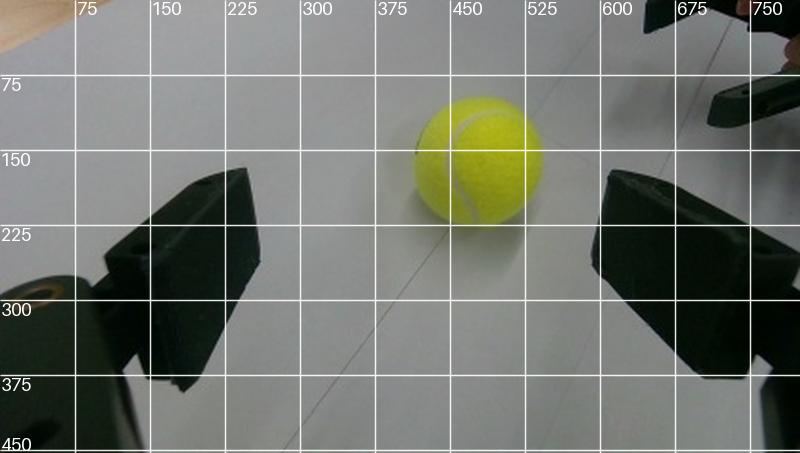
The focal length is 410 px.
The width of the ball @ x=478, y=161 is 62 mm.
